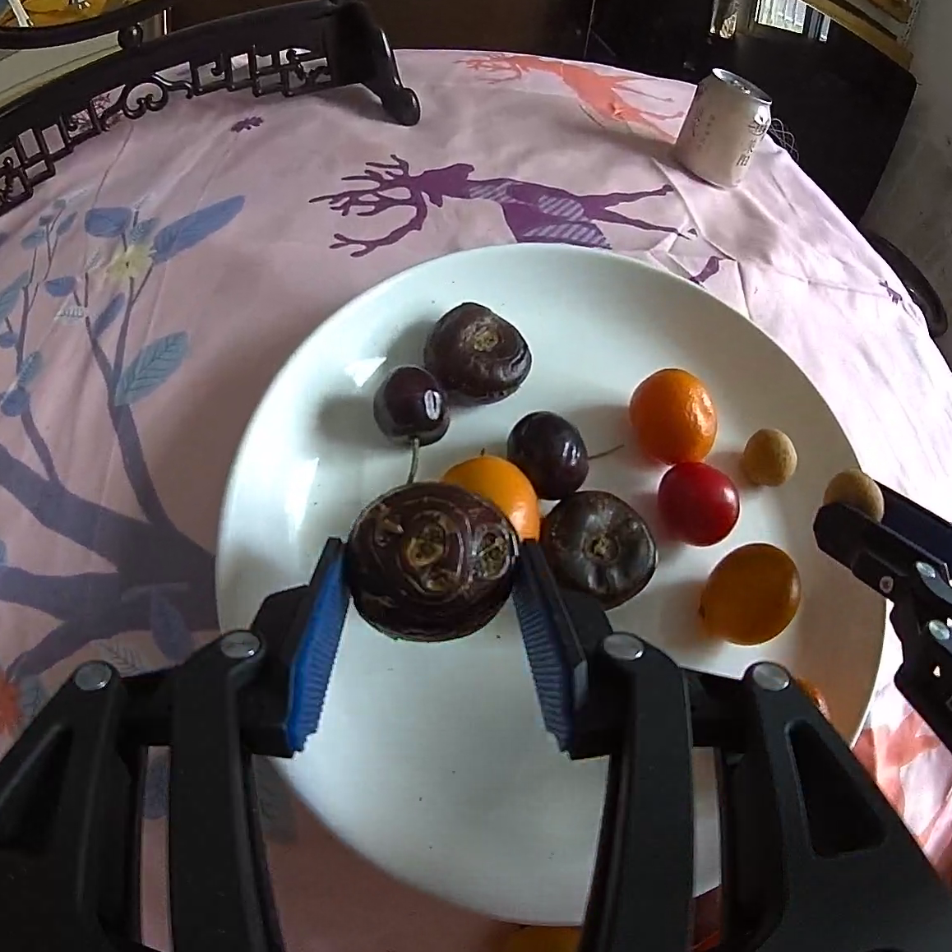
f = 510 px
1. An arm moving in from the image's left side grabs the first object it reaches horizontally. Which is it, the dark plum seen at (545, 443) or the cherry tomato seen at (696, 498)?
the dark plum
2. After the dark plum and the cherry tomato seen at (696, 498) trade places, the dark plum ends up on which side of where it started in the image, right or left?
right
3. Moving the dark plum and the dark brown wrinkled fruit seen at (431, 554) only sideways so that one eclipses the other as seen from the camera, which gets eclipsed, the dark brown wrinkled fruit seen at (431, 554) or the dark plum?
the dark plum
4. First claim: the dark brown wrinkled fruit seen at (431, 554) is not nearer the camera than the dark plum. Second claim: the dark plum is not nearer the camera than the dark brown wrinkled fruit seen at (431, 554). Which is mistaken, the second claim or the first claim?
the first claim
